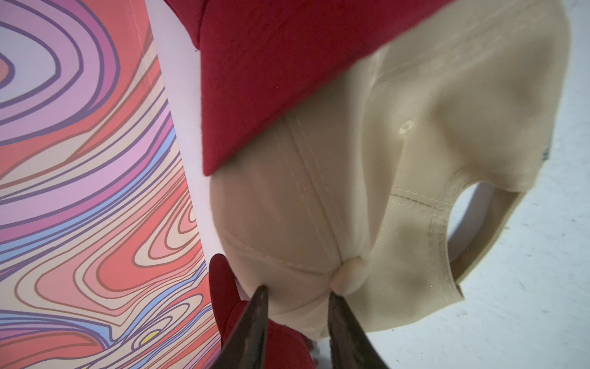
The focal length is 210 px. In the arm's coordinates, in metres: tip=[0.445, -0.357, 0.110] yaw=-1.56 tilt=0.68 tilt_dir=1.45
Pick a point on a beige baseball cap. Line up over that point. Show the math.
Beige baseball cap: at (449, 80)
Going straight down, the gripper lands at: (296, 298)
Offset right in the picture ≈ 0.035 m
Offset up in the picture ≈ 0.088 m
Picture right, in the arm's axes = (cos(yaw), sin(yaw)) = (cos(-1.56), sin(-1.56)) = (0.011, -1.000)
Picture up, in the arm's axes = (-sin(yaw), cos(yaw)) = (1.000, 0.011)
Move = offset right × picture right + offset up × picture up = 0.035 × (0.011, -1.000) + 0.088 × (1.000, 0.011) = (0.088, -0.034) m
Target = tip + move = (0.445, -0.357) + (0.088, -0.034) = (0.533, -0.391) m
Distance to move = √(0.088² + (-0.034)²) = 0.094 m
Already lined up (within 0.02 m)? 0.094 ≥ 0.02, so no
